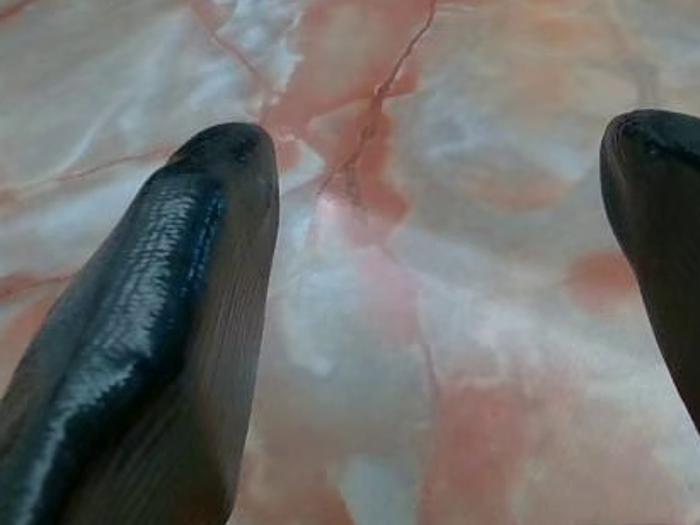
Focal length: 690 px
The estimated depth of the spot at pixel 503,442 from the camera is 14.1cm.
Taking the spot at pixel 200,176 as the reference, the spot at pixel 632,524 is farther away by 5.1cm.
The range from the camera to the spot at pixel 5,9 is 40.0cm.
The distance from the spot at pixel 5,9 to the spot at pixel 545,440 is 39.8cm.
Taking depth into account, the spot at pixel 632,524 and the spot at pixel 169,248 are 10.1cm apart.
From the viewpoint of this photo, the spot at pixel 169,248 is 6.6cm away.
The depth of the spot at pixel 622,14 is 25.5cm.
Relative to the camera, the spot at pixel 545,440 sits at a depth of 13.9cm.
